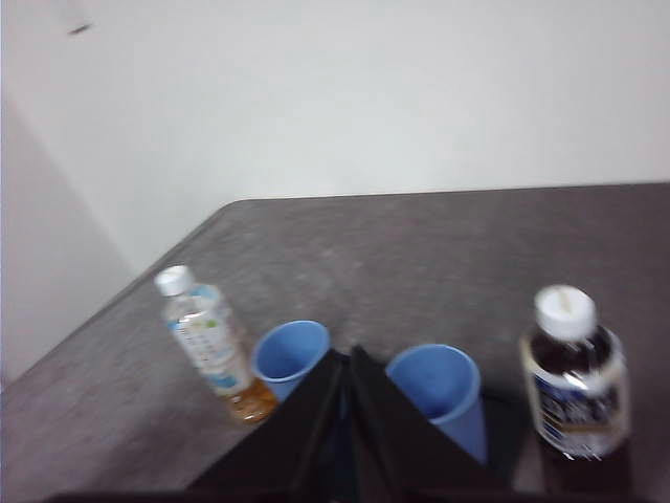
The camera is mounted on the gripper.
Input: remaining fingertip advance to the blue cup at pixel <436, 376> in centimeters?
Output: Roughly 26.1 centimeters.
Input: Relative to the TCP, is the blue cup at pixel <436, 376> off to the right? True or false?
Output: true
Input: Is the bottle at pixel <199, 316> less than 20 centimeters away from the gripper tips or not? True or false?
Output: false
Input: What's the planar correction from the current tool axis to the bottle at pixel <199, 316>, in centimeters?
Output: Left: 14.4 centimeters, then down: 16.1 centimeters.
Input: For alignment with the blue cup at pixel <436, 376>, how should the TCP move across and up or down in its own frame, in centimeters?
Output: Right: 8.5 centimeters, then down: 19.6 centimeters.
